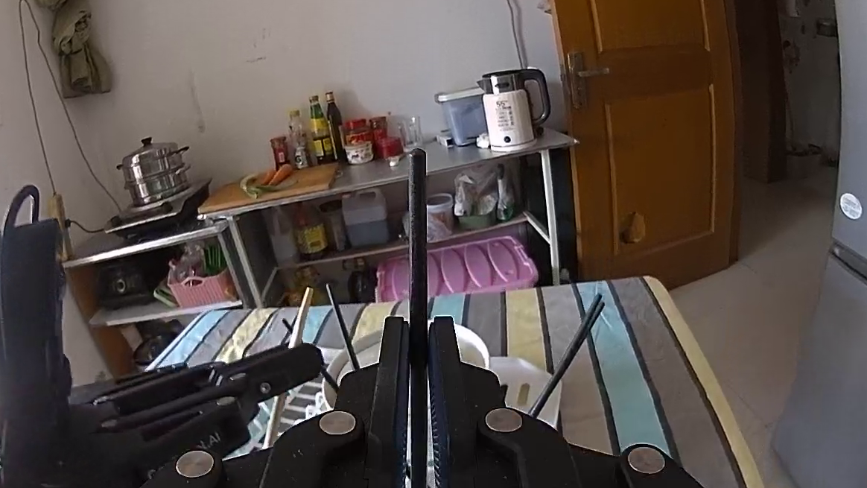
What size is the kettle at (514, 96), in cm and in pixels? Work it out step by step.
Real size ≈ 23.3 cm
Edges: (510, 70), (523, 145)
Size in the image = √((523 − 510)² + (145 − 70)²) = 76 px
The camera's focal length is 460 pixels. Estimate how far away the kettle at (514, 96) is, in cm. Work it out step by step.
Distance = focal length × real size / size in the image = 460 × 23.3 / 76 = 141.0 cm
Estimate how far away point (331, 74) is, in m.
1.675
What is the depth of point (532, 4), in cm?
164.9
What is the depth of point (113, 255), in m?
1.309
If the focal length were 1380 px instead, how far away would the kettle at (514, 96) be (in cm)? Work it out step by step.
Distance = focal length × real size / size in the image = 1380 × 23.3 / 76 = 423.1 cm
